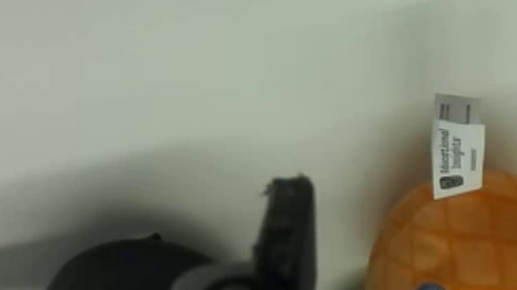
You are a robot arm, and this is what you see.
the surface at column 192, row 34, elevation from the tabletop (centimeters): 0.0
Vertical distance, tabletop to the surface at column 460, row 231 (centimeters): 6.4
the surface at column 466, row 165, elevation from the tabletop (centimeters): 5.8
